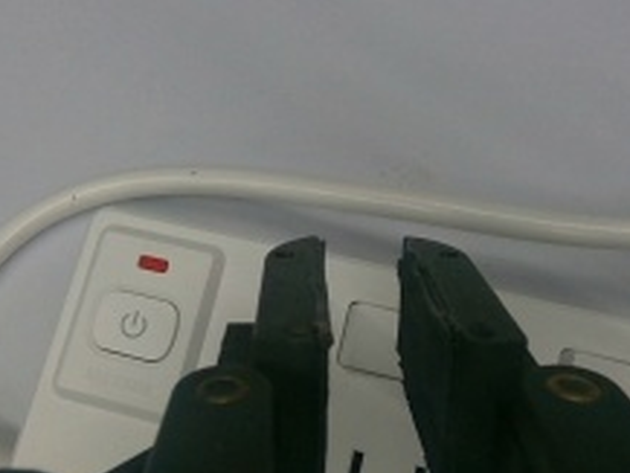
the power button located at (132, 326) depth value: 13.2 cm.
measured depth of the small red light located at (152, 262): 13.5 cm.
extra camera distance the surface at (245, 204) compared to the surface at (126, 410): 3.6 cm.
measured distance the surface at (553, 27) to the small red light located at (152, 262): 12.4 cm.
